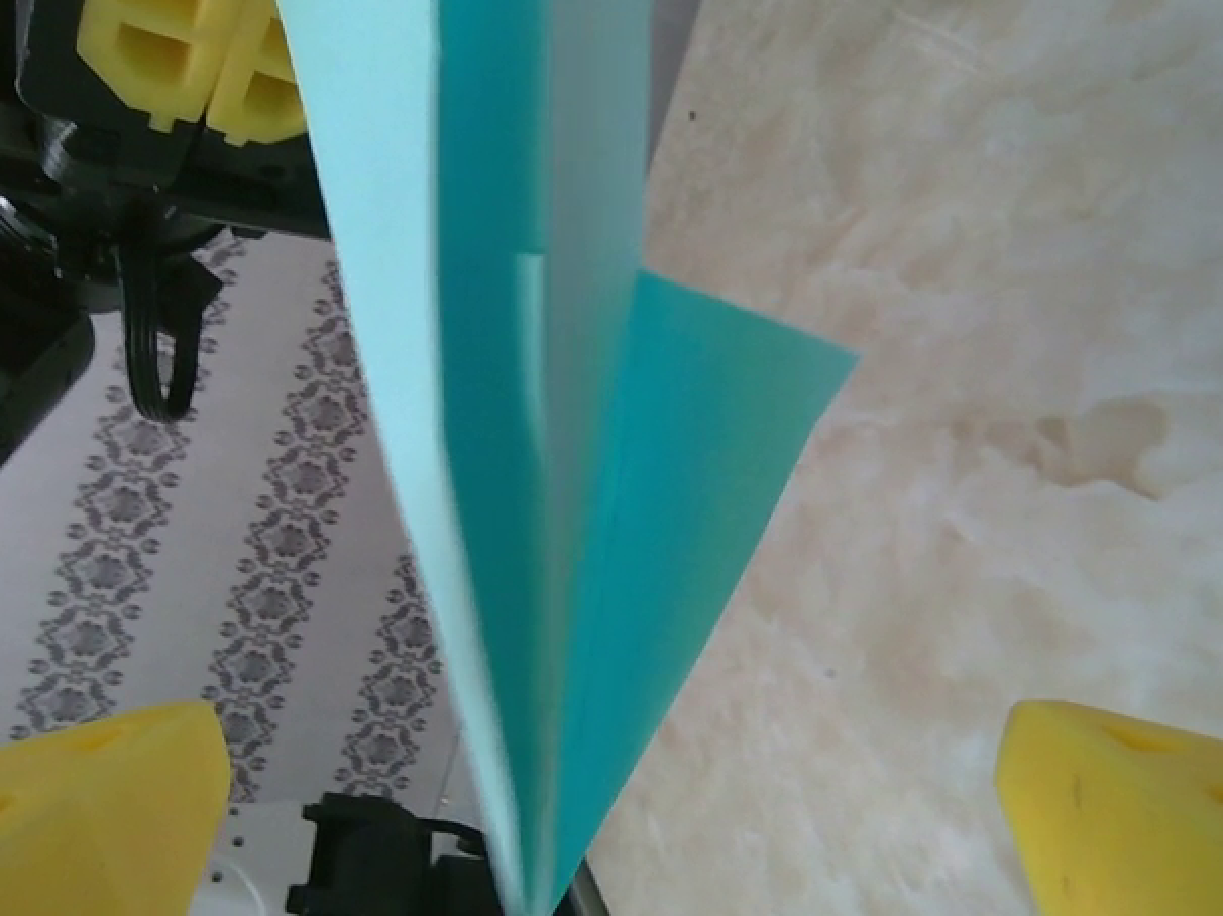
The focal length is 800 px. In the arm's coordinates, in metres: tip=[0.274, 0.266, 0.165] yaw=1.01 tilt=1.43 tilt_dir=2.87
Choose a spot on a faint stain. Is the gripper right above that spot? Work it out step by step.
Faint stain: pixel (1102, 442)
Spot straight below the gripper: right of the image
Error right in the image: about 0.007 m (measured in the arm's xy plane; from this camera angle, the point appears left of the landing spot)
Error up in the image: about 0.112 m
Image right, in the arm's axes = (cos(yaw), sin(yaw)) = (cos(1.01), sin(1.01)) = (0.532, 0.847)
Image up, in the arm's axes = (-sin(yaw), cos(yaw)) = (-0.847, 0.532)
Move = error right * image right + error up * image up = 0.007 * (0.532, 0.847) + 0.112 * (-0.847, 0.532) = (-0.091, 0.066) m
New position = tip + move = (0.274, 0.266) + (-0.091, 0.066) = (0.183, 0.332) m
Length of the move = sqrt((-0.091)^2 + 0.066^2) = 0.112 m
Lined up (within 0.02 m)? 0.112 >= 0.02, so no
